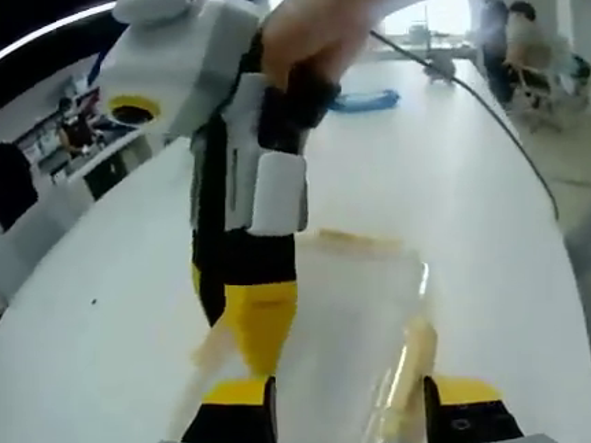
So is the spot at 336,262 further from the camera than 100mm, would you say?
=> Yes
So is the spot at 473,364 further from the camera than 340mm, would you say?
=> No
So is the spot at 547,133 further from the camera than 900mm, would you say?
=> Yes
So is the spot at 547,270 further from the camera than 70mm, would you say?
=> Yes
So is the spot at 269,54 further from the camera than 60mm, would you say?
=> Yes
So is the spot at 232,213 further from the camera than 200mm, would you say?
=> No
